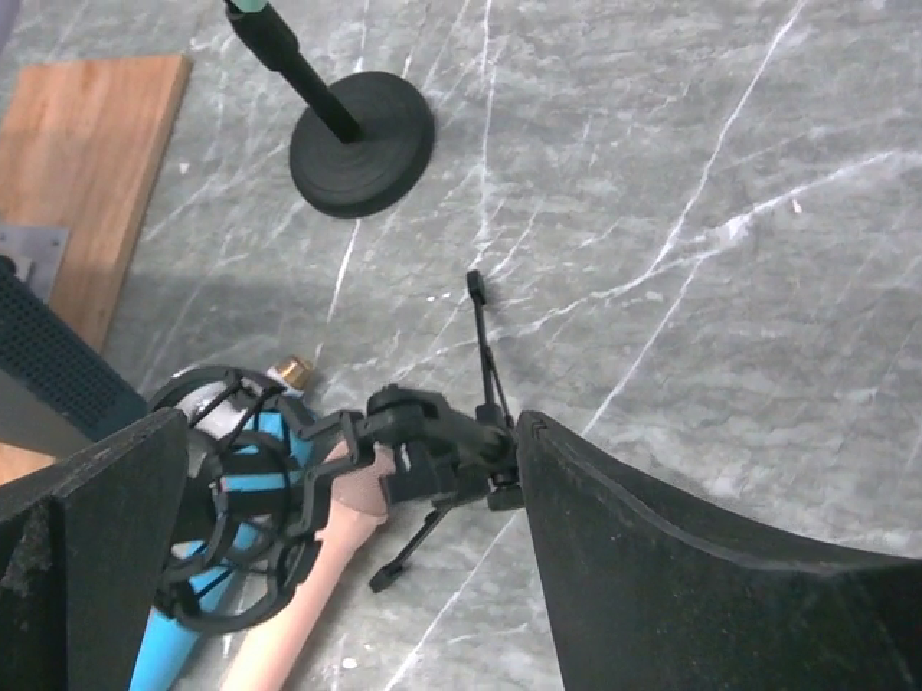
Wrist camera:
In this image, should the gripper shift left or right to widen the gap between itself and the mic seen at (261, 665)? Right.
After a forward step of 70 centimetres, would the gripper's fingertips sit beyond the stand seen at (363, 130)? Yes.
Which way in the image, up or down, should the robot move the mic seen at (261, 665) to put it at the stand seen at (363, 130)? Up.
